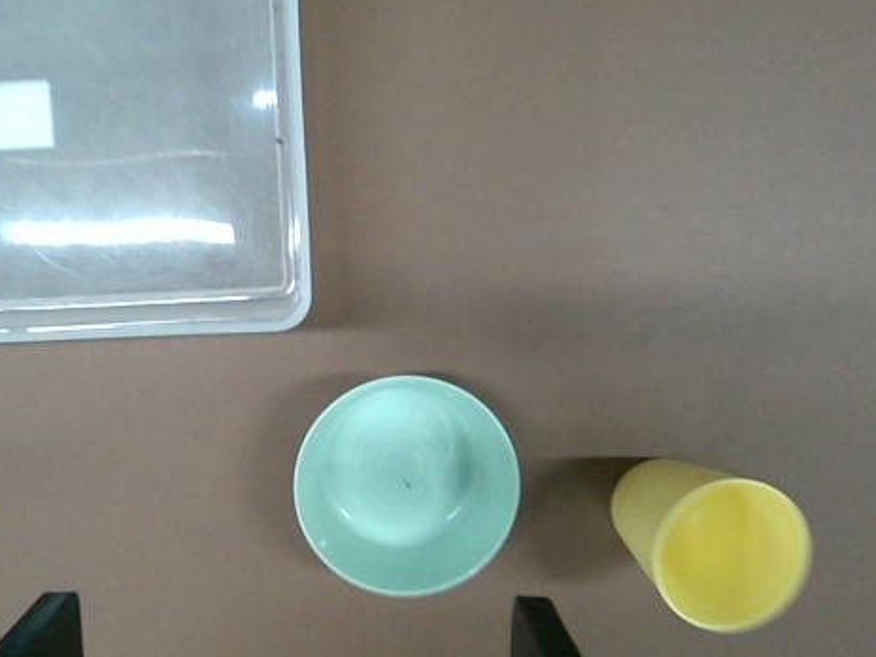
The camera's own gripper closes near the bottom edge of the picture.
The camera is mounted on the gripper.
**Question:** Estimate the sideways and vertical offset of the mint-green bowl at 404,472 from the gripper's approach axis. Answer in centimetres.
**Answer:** To center the mint-green bowl at 404,472 on the tool axis, the gripper moves 4.7 centimetres to the right and 2.6 centimetres down.

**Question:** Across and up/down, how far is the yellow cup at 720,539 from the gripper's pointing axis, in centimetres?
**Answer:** The sideways and vertical offset from the gripper's axis to the yellow cup at 720,539 is 22.0 centimetres to the right and 5.6 centimetres down.

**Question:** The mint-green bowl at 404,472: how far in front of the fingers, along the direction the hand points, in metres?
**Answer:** Looks like 0.266 metres.

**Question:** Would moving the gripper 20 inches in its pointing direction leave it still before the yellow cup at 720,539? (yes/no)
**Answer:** no

